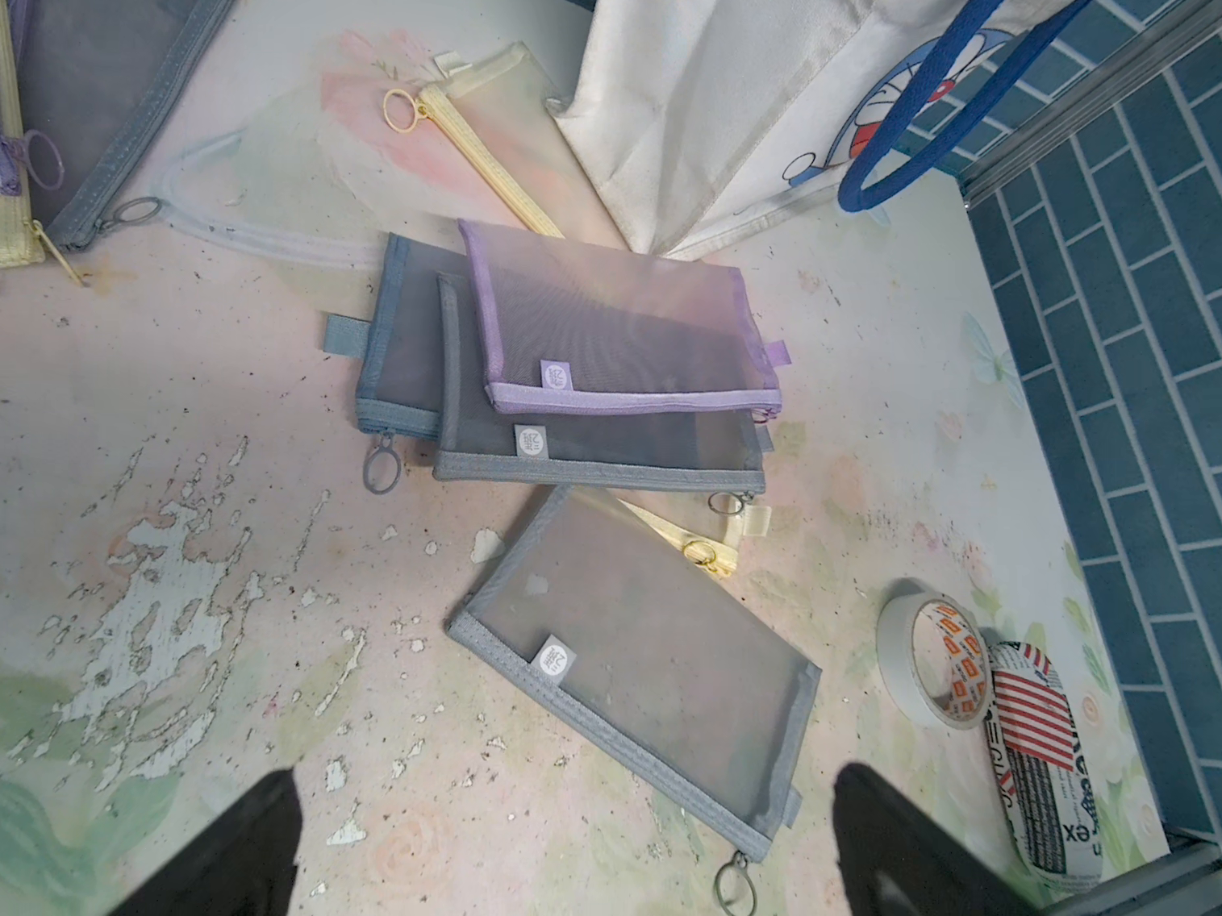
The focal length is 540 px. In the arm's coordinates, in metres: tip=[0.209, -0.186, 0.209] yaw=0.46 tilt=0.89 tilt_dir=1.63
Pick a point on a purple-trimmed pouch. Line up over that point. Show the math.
Purple-trimmed pouch: at (613, 333)
Going straight down, the gripper lands at: (389, 706)
Gap right in the image ≈ 0.119 m
Gap up in the image ≈ 0.213 m
Image right, in the arm's axes = (cos(yaw), sin(yaw)) = (cos(0.46), sin(0.46)) = (0.896, 0.444)
Image up, in the arm's axes = (-sin(yaw), cos(yaw)) = (-0.444, 0.896)
Move = gap right × image right + gap up × image up = 0.119 × (0.896, 0.444) + 0.213 × (-0.444, 0.896) = (0.012, 0.244) m
Goal = tip + move = (0.209, -0.186) + (0.012, 0.244) = (0.221, 0.058) m
Distance to move = √(0.012² + 0.244²) = 0.244 m
Already lined up (within 0.02 m)? 0.244 ≥ 0.02, so no
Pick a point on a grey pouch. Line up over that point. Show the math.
Grey pouch: at (613, 631)
Going straight down, the gripper lands at: (389, 706)
Gap right in the image ≈ 0.124 m
Gap up in the image ≈ 0.034 m
Image right, in the arm's axes = (cos(yaw), sin(yaw)) = (cos(0.46), sin(0.46)) = (0.896, 0.444)
Image up, in the arm's axes = (-sin(yaw), cos(yaw)) = (-0.444, 0.896)
Move = gap right × image right + gap up × image up = 0.124 × (0.896, 0.444) + 0.034 × (-0.444, 0.896) = (0.096, 0.086) m
Goal = tip + move = (0.209, -0.186) + (0.096, 0.086) = (0.305, -0.100) m
Distance to move = √(0.096² + 0.086²) = 0.129 m
Already lined up (within 0.02 m)? 0.129 ≥ 0.02, so no
